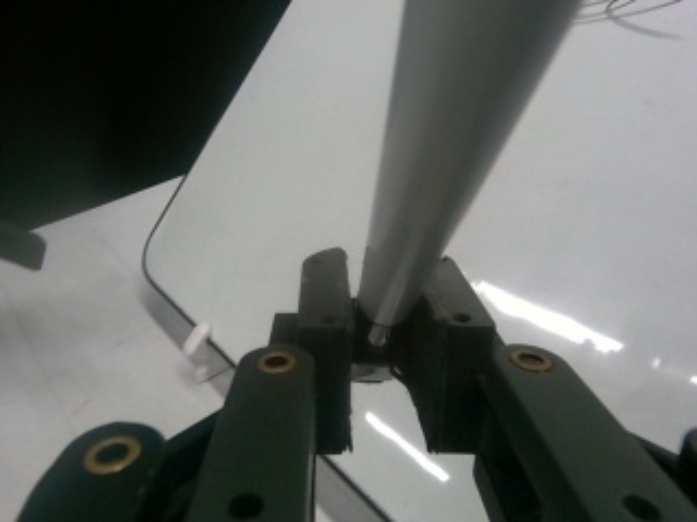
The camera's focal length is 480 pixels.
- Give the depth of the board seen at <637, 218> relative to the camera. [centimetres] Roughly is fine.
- 18 cm
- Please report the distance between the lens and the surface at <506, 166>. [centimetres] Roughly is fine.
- 22 cm
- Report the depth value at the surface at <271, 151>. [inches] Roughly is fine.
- 13 in
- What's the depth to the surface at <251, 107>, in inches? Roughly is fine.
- 14 in
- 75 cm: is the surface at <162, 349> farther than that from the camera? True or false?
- false
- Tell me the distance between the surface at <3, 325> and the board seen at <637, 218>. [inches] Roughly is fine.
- 17 in
